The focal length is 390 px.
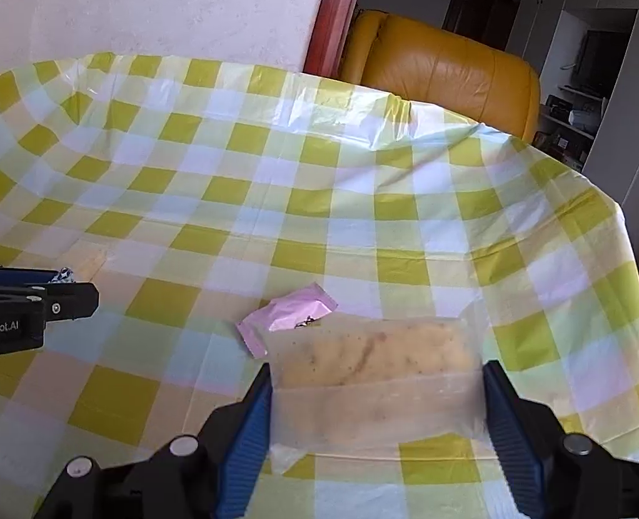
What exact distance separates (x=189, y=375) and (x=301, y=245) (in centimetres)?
21.2

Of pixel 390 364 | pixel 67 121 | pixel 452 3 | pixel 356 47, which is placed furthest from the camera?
pixel 452 3

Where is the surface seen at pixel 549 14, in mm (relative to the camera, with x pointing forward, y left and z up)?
(2349, -1833, 2144)

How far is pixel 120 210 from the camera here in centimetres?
43.5

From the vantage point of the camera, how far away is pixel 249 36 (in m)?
0.708

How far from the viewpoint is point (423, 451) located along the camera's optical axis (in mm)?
232

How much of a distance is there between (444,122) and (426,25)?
98.3 centimetres

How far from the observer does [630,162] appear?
58.88 inches

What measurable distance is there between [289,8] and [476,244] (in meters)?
0.612

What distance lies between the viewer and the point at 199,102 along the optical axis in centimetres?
56.6

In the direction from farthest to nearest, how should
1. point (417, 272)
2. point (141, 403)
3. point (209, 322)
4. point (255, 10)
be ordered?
1. point (255, 10)
2. point (417, 272)
3. point (209, 322)
4. point (141, 403)

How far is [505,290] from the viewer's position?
0.371 metres

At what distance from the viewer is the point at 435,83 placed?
1.259 meters

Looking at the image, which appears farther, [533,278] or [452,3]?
[452,3]

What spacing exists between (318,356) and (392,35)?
146.4cm

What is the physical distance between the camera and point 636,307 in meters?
0.254

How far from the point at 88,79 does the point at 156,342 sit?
0.538 metres

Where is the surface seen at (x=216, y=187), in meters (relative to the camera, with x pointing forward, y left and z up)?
(0.500, 0.141, 0.095)

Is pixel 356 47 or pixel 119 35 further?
pixel 356 47

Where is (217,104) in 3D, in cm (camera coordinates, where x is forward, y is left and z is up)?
(57.0, 16.9, 24.5)

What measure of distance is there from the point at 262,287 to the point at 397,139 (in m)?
0.362

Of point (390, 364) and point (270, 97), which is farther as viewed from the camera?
point (270, 97)

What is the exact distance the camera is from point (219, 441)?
80 millimetres
